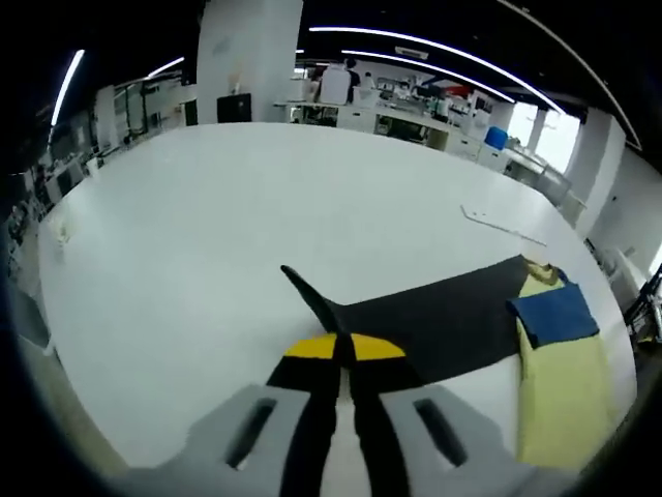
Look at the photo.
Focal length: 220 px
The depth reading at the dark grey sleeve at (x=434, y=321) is 0.219 m.
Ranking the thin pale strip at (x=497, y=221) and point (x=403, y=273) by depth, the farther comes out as the thin pale strip at (x=497, y=221).
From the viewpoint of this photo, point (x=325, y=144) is 0.684 m away.
